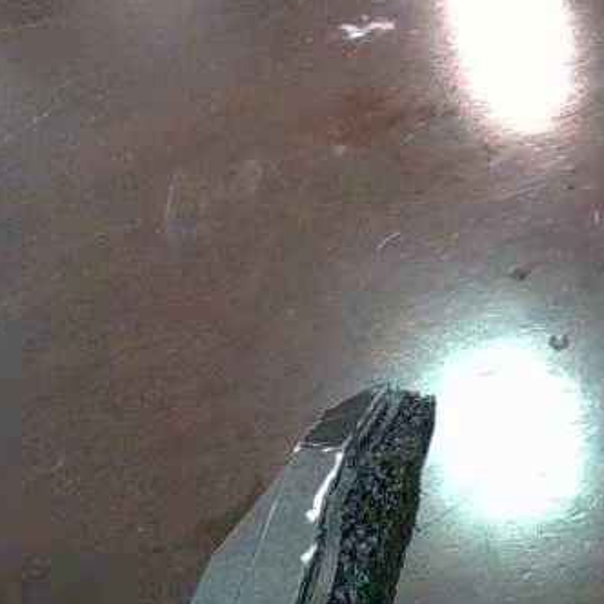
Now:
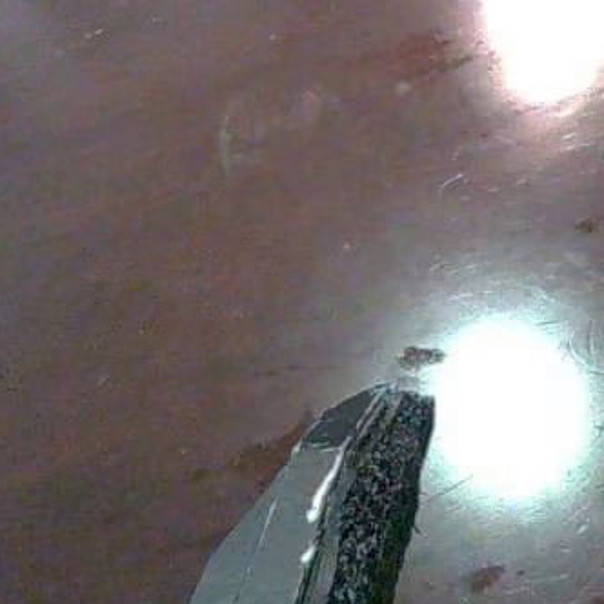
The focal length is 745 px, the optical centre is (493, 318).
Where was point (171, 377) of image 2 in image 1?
[125, 457]
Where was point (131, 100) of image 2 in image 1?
[80, 181]
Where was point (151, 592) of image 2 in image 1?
out of view
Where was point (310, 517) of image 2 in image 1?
on the gripper
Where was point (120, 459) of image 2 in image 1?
[78, 543]
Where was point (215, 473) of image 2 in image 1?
[170, 550]
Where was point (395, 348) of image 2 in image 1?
hidden
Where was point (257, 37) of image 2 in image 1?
[199, 108]
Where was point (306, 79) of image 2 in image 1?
[247, 147]
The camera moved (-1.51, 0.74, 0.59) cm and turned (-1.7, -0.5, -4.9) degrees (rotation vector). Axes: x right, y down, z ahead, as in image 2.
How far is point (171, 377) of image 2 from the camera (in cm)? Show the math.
Match in image 1: (125, 457)
Lens distortion: small
Without the rotation = (125, 457) rotated by (1.7, 0.5, 4.9) degrees = (125, 402)
Disparity in x = 125 - 171 = -46 px
Pixels from centre = 125 - 493 = -368 px
Depth = (focal length × move right - pixels from centre × move ahead) / disparity = (745 × (-1.51) - (-368) × 0.59) / (-46) = (-1124.95 - (-217.12)) / (-46) = -907.83 / (-46) = 19.7 cm
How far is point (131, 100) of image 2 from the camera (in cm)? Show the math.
Match in image 1: (80, 181)
Lens distortion: small
Without the rotation = (80, 181) rotated by (1.7, 0.5, 4.9) degrees = (100, 124)
Disparity in x = 100 - 131 = -31 px
Pixels from centre = 100 - 493 = -393 px
Depth = (focal length × move right - pixels from centre × move ahead) / disparity = (745 × (-1.51) - (-393) × 0.59) / (-31) = (-1124.95 - (-231.87)) / (-31) = -893.08 / (-31) = 28.8 cm
